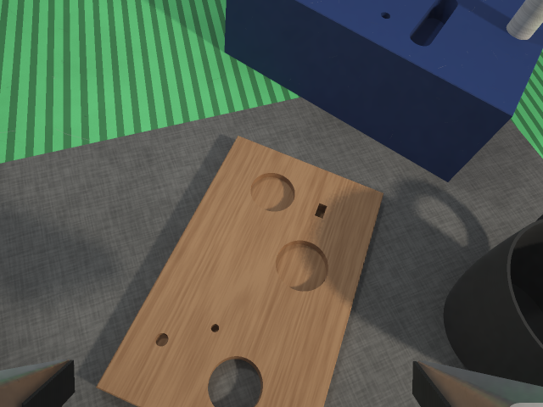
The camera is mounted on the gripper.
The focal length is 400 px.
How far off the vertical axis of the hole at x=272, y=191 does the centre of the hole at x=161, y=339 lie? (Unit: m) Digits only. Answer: 0.106
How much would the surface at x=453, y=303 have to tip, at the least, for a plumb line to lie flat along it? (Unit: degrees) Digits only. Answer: 9
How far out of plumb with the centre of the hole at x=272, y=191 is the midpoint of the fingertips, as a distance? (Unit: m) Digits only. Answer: 0.115
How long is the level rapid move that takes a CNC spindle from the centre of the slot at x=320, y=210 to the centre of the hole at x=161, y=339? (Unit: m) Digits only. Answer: 0.116
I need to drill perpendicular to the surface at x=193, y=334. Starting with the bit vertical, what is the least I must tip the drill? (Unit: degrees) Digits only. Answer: 0
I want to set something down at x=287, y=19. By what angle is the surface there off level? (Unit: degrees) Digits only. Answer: 90
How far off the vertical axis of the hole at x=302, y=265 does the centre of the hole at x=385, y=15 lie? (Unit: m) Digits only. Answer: 0.153
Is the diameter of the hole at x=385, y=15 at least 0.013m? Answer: Nope.
